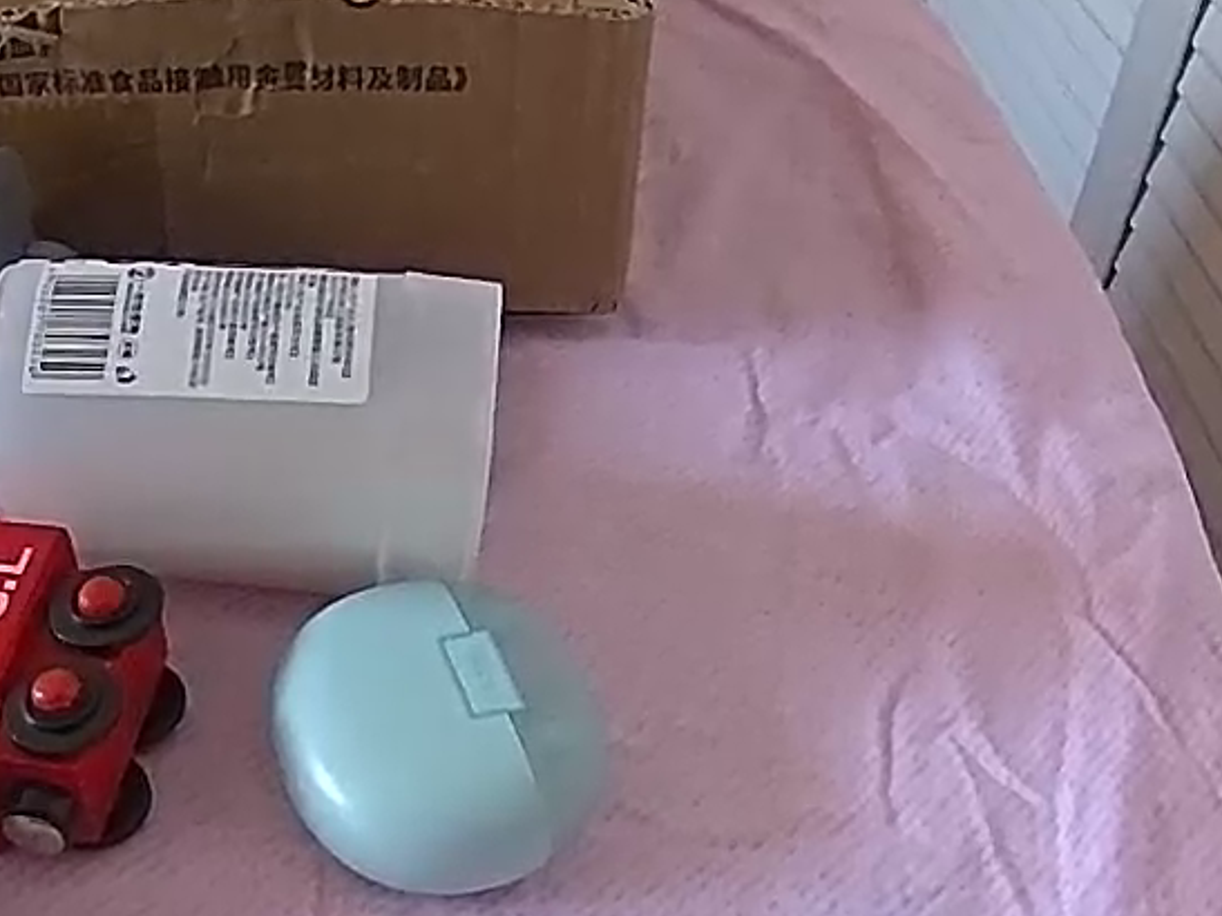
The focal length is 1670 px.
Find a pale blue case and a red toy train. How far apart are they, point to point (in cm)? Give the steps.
Pale blue case: at (434, 742), depth ≈ 25.4 cm
Red toy train: at (10, 675), depth ≈ 25.4 cm
Gap across the image ≈ 6.7 cm
Depth gap = 25.4 - 25.4 = 0.0 cm
Total distance = √(gap across the image² + depth gap²) = √(6.7² + 0.0²) = 6.7 cm
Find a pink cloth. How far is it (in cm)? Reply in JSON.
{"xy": [700, 566], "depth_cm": 31.2}
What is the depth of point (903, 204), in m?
0.393
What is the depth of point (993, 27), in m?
0.937
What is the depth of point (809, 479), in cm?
33.1
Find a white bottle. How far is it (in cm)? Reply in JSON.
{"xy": [233, 427], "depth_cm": 25.3}
